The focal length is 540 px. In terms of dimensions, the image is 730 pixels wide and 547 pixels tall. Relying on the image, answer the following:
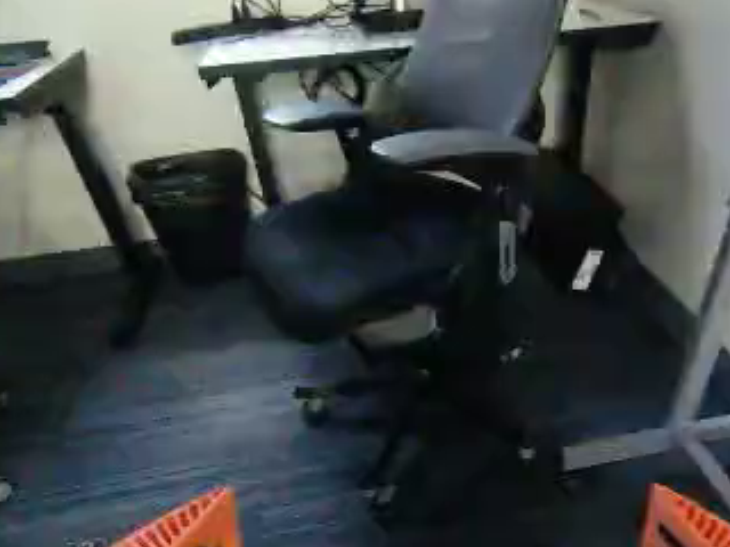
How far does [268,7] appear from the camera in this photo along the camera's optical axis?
1891mm

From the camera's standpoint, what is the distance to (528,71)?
92.8cm

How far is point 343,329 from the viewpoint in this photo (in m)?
0.943

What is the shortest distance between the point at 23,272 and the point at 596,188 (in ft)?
7.017

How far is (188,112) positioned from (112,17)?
316 millimetres

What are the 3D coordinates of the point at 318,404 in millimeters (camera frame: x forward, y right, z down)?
(1439, -125, 352)

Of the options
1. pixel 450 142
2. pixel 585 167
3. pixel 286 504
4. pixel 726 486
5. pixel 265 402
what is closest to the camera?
pixel 450 142

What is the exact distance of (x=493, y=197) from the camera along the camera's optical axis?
90.5 cm

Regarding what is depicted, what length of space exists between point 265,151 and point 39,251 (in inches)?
39.43

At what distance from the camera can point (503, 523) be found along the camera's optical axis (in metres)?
1.064

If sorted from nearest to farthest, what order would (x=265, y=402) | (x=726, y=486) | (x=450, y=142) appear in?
(x=450, y=142) < (x=726, y=486) < (x=265, y=402)

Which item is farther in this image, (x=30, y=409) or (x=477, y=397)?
(x=30, y=409)

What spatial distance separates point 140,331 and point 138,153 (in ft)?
2.092

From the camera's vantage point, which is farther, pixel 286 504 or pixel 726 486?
pixel 286 504

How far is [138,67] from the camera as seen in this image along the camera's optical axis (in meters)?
1.963

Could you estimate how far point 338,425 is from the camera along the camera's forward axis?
1.386 metres

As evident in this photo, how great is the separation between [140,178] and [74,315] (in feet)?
1.784

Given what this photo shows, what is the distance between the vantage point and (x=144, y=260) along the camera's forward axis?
2211 millimetres

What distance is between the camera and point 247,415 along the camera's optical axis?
1.463 m

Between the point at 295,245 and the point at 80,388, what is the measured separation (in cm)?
98.2

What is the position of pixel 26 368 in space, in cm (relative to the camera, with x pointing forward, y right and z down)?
(178.7, -104.6, 30.6)

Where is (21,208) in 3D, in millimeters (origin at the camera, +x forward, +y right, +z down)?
(2184, -1226, -212)

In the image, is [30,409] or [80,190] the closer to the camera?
[30,409]
